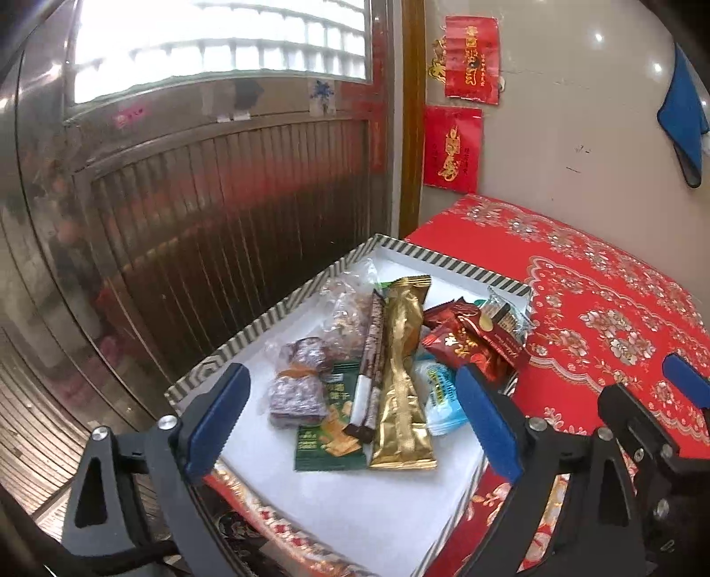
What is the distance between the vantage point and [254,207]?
44.1cm

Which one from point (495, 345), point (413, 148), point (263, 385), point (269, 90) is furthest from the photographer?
point (413, 148)

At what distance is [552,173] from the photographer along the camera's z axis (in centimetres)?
53.7

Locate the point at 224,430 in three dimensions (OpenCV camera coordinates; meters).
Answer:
(-0.045, 0.048, 0.080)

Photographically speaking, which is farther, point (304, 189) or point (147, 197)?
point (304, 189)

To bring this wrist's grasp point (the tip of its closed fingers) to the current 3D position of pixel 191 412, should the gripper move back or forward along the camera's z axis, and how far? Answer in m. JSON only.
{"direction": "back", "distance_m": 0.059}

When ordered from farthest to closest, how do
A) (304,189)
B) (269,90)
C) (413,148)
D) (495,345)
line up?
1. (413,148)
2. (304,189)
3. (269,90)
4. (495,345)

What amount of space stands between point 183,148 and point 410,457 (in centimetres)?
44.2

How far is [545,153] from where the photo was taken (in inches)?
20.57

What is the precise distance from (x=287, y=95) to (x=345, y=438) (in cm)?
50.6

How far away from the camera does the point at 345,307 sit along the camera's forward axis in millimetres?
252

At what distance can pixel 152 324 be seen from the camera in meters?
0.345

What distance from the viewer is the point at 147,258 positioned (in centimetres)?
31.0

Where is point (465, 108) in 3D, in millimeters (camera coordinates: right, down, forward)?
(320, -520, 593)

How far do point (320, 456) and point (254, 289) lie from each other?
398 mm

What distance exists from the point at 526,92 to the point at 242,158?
72.1 centimetres

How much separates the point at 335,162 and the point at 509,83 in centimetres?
54.2

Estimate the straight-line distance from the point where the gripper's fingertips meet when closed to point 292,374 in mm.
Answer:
81

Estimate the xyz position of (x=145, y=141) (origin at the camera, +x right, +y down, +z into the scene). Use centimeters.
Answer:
(-26.7, -19.7, 23.6)

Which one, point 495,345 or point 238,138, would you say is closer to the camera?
point 495,345

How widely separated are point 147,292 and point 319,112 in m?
0.448

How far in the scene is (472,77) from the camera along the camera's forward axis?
52.2cm

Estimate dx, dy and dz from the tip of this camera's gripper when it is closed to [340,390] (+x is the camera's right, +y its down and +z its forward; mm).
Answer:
(-9, 44, 82)

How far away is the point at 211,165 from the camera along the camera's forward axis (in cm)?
34.2

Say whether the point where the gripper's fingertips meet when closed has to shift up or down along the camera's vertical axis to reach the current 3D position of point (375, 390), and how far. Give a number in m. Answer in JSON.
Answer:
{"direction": "down", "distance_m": 0.040}

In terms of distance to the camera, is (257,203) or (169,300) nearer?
(169,300)

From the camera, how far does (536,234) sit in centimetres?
49.8
